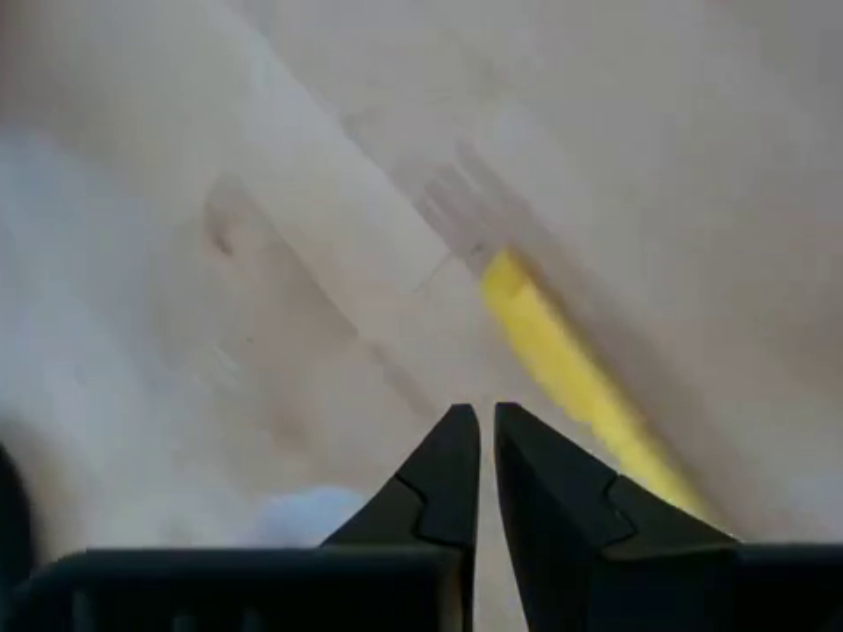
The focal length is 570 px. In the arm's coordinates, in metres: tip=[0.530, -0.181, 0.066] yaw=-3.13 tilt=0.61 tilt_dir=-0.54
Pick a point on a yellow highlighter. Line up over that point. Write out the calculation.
Yellow highlighter: at (566, 373)
Where the gripper would land: (571, 381)
Gap right in the picture ~ -0.002 m
Gap up in the picture ~ 0.002 m
Picture right, in the arm's axes = (cos(yaw), sin(yaw)) = (cos(-3.13), sin(-3.13)) = (-1.000, -0.012)
Picture up, in the arm's axes = (-sin(yaw), cos(yaw)) = (0.012, -1.000)
Move = gap right * picture right + gap up * picture up = -0.002 * (-1.000, -0.012) + 0.002 * (0.012, -1.000) = (0.002, -0.002) m
New position = tip + move = (0.530, -0.181) + (0.002, -0.002) = (0.532, -0.183) m
Distance to move = sqrt(0.002**2 + (-0.002)**2) = 0.003 m
Lined up before the move (within 0.02 m)? 0.003 < 0.02, so yes
